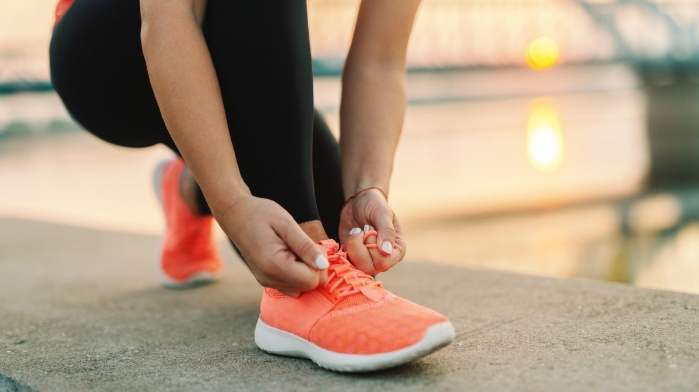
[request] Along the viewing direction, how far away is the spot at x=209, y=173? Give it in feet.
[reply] 4.2 feet.
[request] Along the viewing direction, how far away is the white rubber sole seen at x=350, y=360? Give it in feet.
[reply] 4.1 feet.
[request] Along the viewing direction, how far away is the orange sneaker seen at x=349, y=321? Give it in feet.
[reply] 4.2 feet.
